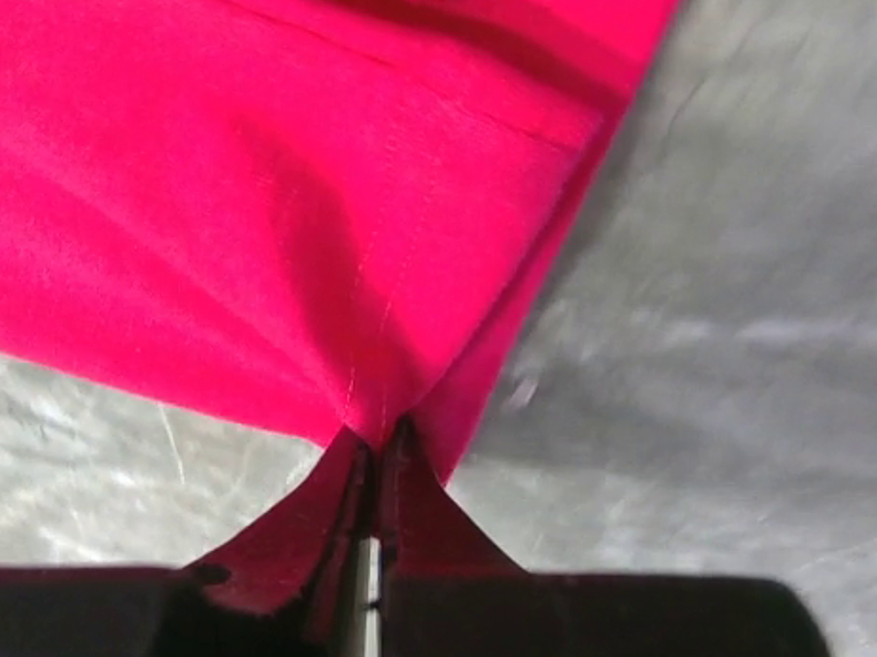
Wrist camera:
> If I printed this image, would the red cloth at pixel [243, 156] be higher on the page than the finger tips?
Yes.
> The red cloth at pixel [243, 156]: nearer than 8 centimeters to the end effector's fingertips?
Yes.
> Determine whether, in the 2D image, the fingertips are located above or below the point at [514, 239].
Below.
